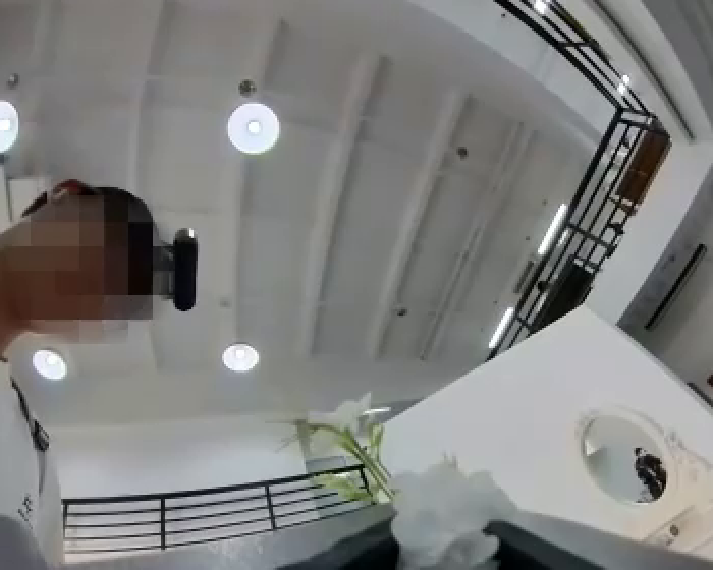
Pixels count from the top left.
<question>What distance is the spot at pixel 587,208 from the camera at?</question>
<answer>The spot at pixel 587,208 is at a depth of 3.104 meters.</answer>
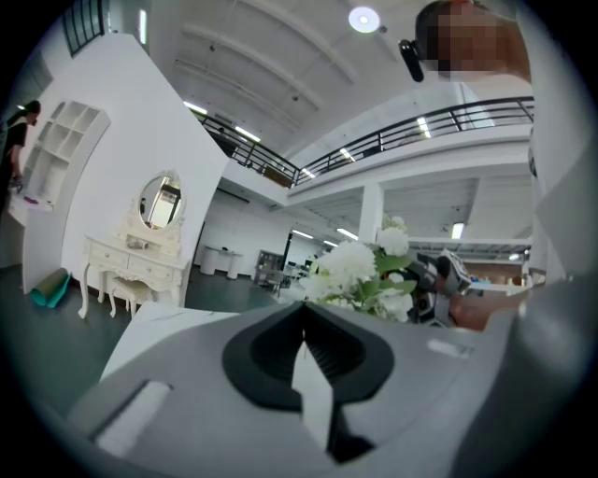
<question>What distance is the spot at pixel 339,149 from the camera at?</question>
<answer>The spot at pixel 339,149 is at a depth of 3.154 meters.</answer>
